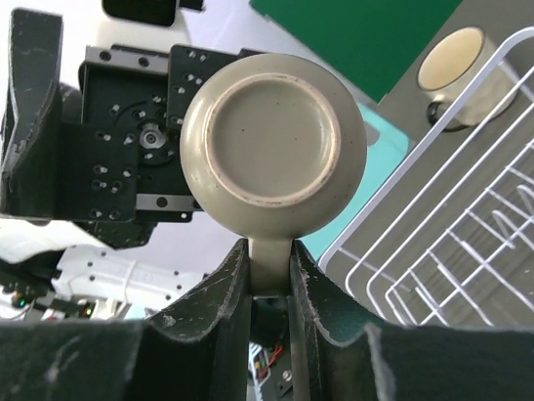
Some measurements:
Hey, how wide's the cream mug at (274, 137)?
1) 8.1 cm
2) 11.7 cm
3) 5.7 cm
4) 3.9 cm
3)
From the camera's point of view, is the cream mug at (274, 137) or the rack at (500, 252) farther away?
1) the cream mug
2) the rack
2)
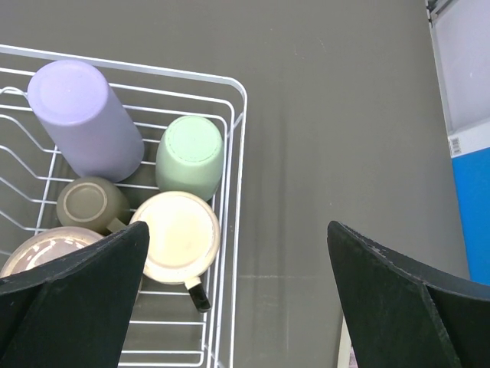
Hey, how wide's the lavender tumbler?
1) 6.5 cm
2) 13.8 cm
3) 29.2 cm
1)
